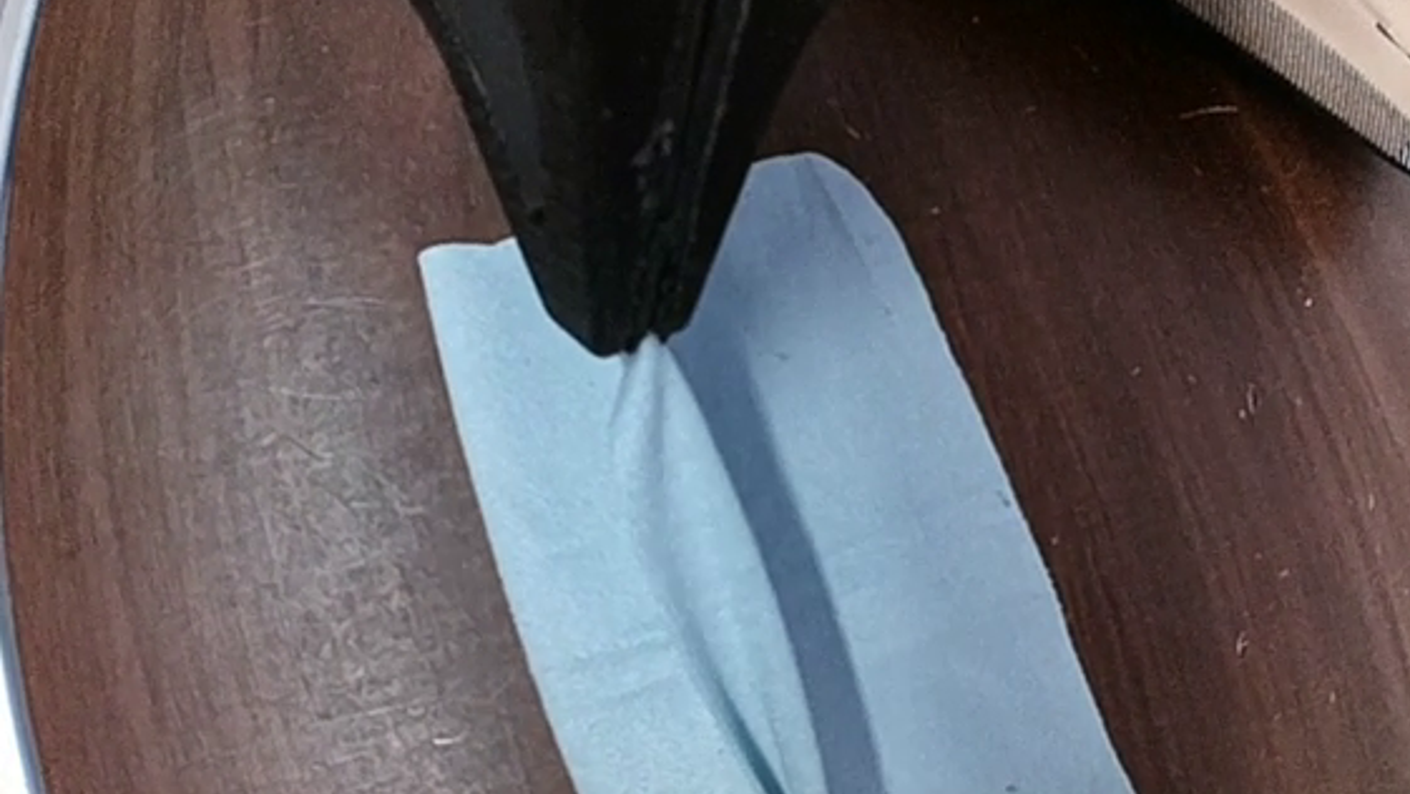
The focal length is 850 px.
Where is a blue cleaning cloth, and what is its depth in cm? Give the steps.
Location: (790, 619)
Opposite edges: (538, 685), (1013, 498)
Apparent size = √((1013 − 538)² + (685 − 498)²) = 510 px
Real size ≈ 7.6 cm
Distance from the camera = focal length × real size / apparent size = 850 × 7.6 / 510 = 12.7 cm
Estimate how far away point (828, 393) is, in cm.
12.8
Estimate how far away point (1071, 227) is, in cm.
14.4
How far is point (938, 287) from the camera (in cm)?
13.6
